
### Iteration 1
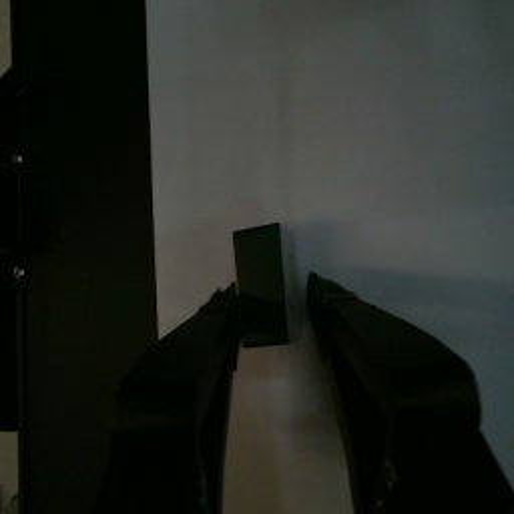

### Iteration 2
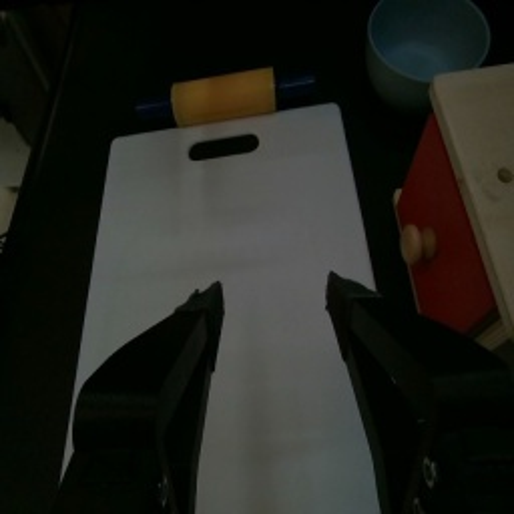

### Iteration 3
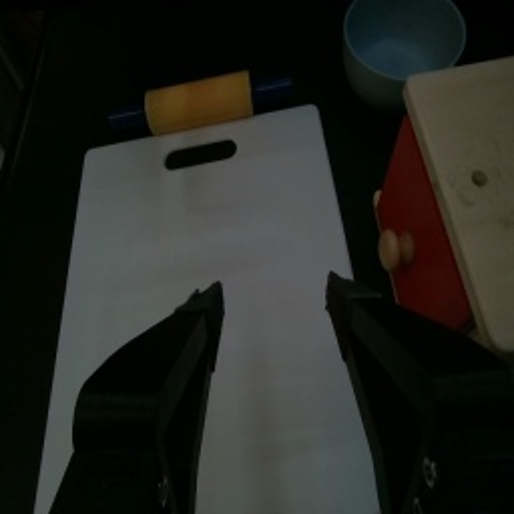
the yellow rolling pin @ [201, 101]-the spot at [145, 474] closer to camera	spot at [145, 474]
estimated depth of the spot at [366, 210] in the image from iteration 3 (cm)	29.5
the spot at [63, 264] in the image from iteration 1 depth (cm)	19.4
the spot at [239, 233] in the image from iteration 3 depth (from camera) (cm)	29.9
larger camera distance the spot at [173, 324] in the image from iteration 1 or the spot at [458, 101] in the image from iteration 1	spot at [173, 324] in the image from iteration 1
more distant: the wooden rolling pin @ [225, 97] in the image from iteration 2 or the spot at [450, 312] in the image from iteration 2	wooden rolling pin @ [225, 97] in the image from iteration 2
